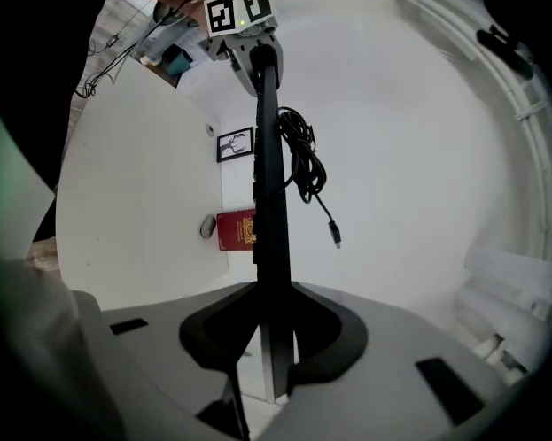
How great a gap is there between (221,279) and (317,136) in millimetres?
821

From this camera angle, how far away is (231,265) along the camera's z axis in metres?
0.625

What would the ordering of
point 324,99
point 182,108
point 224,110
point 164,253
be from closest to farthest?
point 164,253, point 182,108, point 324,99, point 224,110

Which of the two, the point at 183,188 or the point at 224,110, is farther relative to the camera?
the point at 224,110

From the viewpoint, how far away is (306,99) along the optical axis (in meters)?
0.505

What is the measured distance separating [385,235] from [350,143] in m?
0.397

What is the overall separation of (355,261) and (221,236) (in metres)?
0.579

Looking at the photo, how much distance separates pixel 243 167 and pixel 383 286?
0.815 metres

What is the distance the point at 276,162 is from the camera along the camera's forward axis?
0.111m

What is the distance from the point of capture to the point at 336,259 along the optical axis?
1.614 feet

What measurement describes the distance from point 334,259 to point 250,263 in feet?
1.204

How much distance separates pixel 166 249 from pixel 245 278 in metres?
0.378

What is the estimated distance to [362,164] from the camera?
0.453 m

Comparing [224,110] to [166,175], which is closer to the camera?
[166,175]

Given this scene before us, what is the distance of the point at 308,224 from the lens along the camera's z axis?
522 millimetres

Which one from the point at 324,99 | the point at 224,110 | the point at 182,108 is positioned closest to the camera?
the point at 182,108

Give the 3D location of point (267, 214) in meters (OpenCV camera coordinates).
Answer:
(-0.007, -0.004, 0.100)

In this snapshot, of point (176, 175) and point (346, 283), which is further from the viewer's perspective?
point (346, 283)

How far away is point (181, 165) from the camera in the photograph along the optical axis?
41.1 cm

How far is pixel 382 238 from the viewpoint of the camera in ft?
1.436

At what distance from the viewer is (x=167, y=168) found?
0.356 m

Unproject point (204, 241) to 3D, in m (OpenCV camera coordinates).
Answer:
(-0.291, 0.085, 0.502)

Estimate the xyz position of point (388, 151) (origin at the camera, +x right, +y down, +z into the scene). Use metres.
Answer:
(0.463, -0.282, 0.416)
